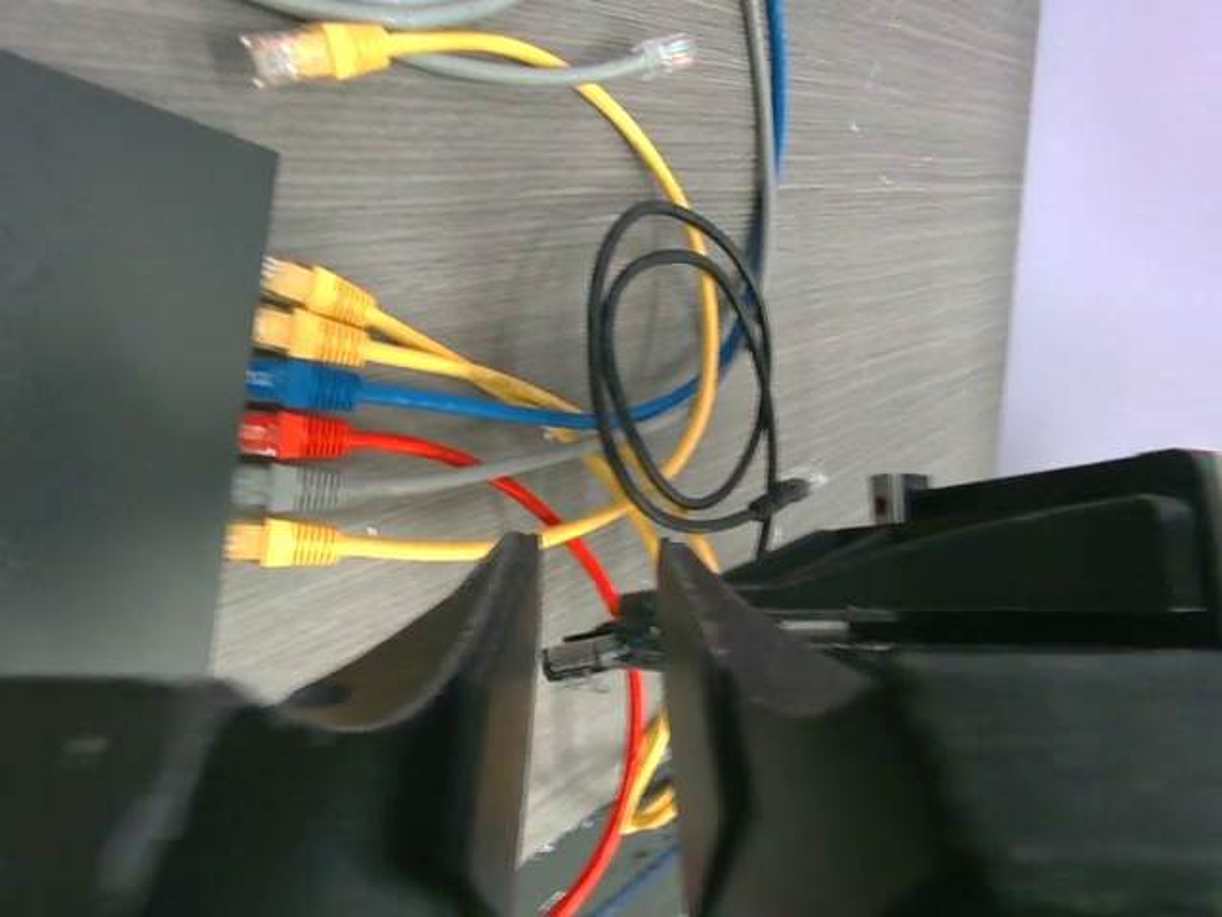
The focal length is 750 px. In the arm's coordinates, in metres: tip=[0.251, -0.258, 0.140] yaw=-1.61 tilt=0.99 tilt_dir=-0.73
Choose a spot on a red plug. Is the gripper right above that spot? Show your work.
Red plug: at (270, 434)
Spot straight below the gripper: (356, 481)
Offset right in the picture ~ -0.024 m
Offset up in the picture ~ 0.016 m
Picture right, in the arm's axes = (cos(yaw), sin(yaw)) = (cos(-1.61), sin(-1.61)) = (-0.039, -0.999)
Picture up, in the arm's axes = (-sin(yaw), cos(yaw)) = (0.999, -0.039)
Move = offset right * picture right + offset up * picture up = -0.024 * (-0.039, -0.999) + 0.016 * (0.999, -0.039) = (0.017, 0.023) m
Target = tip + move = (0.251, -0.258) + (0.017, 0.023) = (0.268, -0.235) m
Distance to move = sqrt(0.017**2 + 0.023**2) = 0.029 m
Lined up (within 0.02 m)? 0.029 >= 0.02, so no
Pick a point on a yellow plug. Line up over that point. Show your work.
Yellow plug: at (325, 48)
Spot straight below the gripper: (356, 481)
Offset right in the picture ~ -0.007 m
Offset up in the picture ~ 0.115 m
Picture right, in the arm's axes = (cos(yaw), sin(yaw)) = (cos(-1.61), sin(-1.61)) = (-0.039, -0.999)
Picture up, in the arm's axes = (-sin(yaw), cos(yaw)) = (0.999, -0.039)
Move = offset right * picture right + offset up * picture up = -0.007 * (-0.039, -0.999) + 0.115 * (0.999, -0.039) = (0.115, 0.003) m
Target = tip + move = (0.251, -0.258) + (0.115, 0.003) = (0.366, -0.255) m
Distance to move = sqrt(0.115**2 + 0.003**2) = 0.115 m
Lined up to begin with (within 0.02 m)? 0.115 >= 0.02, so no
